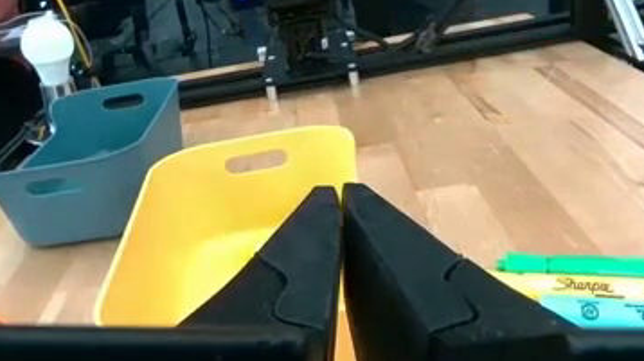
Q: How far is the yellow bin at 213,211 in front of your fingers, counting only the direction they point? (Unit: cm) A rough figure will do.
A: approximately 29 cm
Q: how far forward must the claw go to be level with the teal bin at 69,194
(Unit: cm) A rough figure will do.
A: approximately 31 cm
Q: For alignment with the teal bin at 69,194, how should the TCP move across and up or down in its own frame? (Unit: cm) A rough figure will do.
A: left by 19 cm, then down by 17 cm
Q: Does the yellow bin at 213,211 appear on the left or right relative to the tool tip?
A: left
